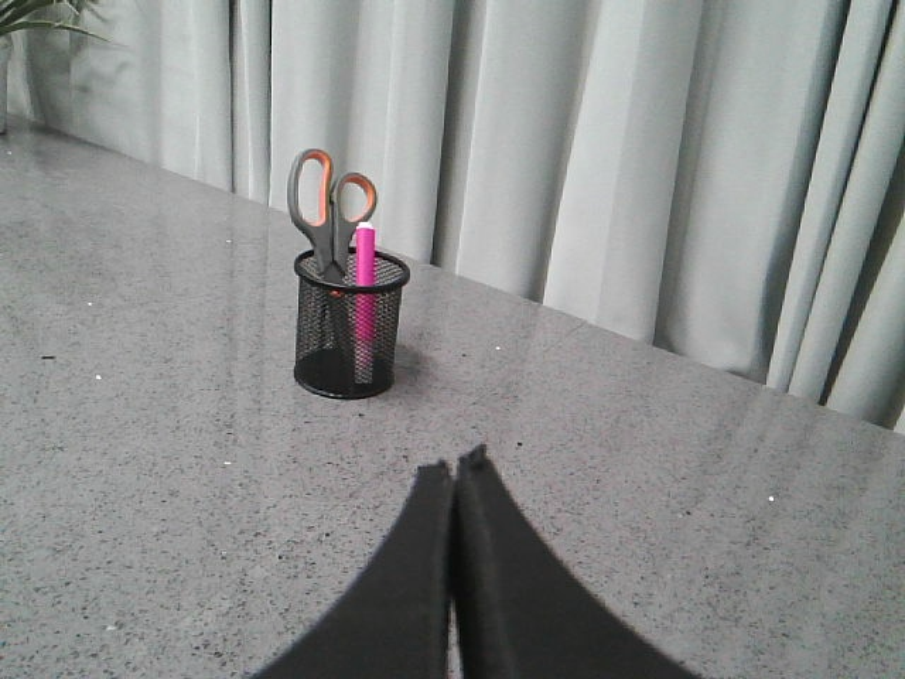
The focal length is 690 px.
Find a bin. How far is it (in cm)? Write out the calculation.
Position in the image: (351, 330)
Opposite edges: (352, 251), (352, 398)
Size in the image = 398 − 251 = 147 px
Actual size ≈ 12.3 cm
Distance = focal length × actual size / size in the image = 690 × 12.3 / 147 = 57.7 cm
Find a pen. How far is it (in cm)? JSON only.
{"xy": [365, 259], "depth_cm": 55.5}
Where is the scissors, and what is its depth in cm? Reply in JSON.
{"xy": [328, 202], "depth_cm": 54.9}
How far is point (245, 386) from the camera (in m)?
0.537
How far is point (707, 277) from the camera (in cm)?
70.1
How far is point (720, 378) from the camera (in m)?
0.667
